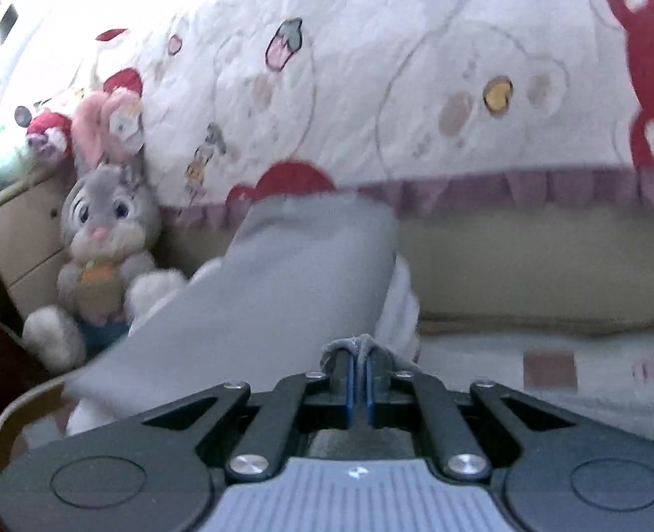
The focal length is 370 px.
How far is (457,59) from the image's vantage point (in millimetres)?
339

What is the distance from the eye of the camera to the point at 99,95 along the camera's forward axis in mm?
583

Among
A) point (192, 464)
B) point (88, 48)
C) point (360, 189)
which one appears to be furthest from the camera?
point (88, 48)

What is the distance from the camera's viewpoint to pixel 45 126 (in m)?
0.558

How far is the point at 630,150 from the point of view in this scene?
0.279 meters

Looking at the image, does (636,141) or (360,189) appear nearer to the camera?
(636,141)

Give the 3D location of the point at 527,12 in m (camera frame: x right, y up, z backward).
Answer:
(0.201, 0.266, -0.279)

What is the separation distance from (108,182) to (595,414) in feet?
2.621

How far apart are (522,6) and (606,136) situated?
163 millimetres

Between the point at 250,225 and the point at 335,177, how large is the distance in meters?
0.171

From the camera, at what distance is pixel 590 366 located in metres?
0.350

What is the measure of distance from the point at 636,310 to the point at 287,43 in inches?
22.54

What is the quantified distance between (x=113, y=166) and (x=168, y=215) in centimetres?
14.8

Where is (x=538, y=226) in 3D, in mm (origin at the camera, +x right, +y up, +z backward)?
(244, 48, -382)

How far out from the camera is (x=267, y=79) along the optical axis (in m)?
0.458

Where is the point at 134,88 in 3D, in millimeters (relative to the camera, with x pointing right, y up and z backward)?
(-380, 347, -602)

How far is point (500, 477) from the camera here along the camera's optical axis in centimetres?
5.7

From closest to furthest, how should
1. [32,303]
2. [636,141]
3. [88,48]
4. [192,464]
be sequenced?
[192,464], [636,141], [32,303], [88,48]

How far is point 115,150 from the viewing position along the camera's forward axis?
594 mm

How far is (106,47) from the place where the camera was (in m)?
0.689

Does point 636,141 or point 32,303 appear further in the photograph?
point 32,303

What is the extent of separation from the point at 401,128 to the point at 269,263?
234mm

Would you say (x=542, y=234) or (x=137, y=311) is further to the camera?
(x=137, y=311)
